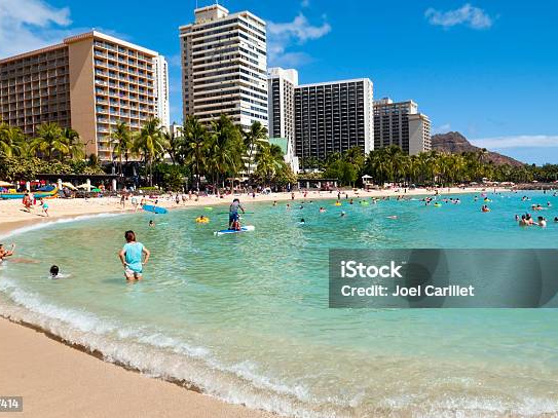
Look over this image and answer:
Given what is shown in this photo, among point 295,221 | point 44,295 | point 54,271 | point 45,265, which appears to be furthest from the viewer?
point 295,221

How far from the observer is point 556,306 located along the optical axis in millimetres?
9718

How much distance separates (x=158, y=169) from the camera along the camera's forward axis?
260 ft

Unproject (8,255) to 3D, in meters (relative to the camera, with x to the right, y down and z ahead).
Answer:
(-9.18, 1.57, 15.54)

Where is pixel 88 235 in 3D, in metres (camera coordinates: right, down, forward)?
(-10.48, 1.47, 25.27)

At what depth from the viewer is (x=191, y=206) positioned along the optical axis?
5542 cm

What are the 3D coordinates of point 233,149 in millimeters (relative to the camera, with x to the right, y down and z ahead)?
(-7437, -9794, 75713)

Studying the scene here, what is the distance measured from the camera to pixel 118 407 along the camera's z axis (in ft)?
16.2

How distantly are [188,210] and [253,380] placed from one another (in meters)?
46.3

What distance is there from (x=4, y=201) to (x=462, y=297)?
42.3 metres

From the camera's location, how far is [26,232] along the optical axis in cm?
2724

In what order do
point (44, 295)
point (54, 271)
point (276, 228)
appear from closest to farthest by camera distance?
1. point (44, 295)
2. point (54, 271)
3. point (276, 228)

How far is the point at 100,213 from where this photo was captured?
44.4m

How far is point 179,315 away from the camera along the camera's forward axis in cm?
889

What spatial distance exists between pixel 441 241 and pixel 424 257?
472 cm

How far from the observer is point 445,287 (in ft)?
40.4

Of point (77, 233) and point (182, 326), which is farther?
point (77, 233)

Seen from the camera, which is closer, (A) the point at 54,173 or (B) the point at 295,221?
(B) the point at 295,221

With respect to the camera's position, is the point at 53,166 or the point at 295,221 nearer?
the point at 295,221

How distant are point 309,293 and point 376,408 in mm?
5899

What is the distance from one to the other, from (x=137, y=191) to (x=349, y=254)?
49149 millimetres

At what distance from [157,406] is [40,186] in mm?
58181

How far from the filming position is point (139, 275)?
12228 millimetres
